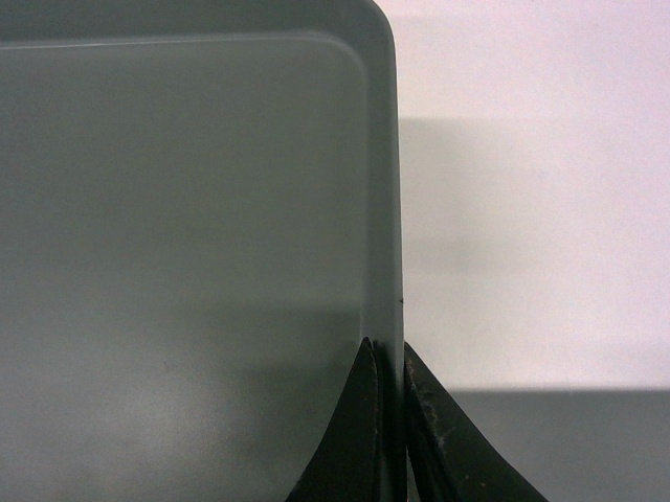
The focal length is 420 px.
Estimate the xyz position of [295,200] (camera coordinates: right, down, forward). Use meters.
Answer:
(-0.014, -0.018, 0.126)

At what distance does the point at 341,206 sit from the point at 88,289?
0.245ft

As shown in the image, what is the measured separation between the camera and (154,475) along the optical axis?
0.322ft

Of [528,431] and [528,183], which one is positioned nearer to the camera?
[528,431]

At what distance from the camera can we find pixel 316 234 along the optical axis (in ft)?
0.398

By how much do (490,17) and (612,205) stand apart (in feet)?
0.489

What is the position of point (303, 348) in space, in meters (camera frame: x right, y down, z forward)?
(-0.010, 0.023, 0.108)

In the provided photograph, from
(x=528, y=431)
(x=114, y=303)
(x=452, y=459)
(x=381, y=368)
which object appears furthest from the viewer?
(x=528, y=431)

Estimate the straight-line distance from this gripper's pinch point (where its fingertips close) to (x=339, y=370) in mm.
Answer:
12

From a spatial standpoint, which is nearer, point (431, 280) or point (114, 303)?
point (114, 303)

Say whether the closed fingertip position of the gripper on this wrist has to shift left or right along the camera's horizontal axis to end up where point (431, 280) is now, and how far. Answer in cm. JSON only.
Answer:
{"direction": "right", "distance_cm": 3.3}

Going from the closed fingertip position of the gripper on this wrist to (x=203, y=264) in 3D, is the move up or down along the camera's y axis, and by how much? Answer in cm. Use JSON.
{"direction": "up", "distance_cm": 2.1}

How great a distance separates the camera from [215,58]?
151mm

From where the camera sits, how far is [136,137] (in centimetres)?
13.8

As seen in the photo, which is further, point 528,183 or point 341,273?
point 528,183

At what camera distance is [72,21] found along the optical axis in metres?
0.152

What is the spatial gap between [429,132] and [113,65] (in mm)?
157

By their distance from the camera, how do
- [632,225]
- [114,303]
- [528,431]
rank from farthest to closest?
[632,225] > [528,431] > [114,303]

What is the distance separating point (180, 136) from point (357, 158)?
0.059 meters

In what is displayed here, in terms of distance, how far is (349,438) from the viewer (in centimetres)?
6.9

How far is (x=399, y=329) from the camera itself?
0.092m

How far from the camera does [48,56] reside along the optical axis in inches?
6.18

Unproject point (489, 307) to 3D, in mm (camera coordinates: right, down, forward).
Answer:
(68, 23, 194)

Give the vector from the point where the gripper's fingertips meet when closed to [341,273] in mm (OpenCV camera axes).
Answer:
(-9, -19, 15)

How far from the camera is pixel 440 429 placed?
71 millimetres

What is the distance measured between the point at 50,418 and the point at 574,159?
0.254 meters

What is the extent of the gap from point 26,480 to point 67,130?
107mm
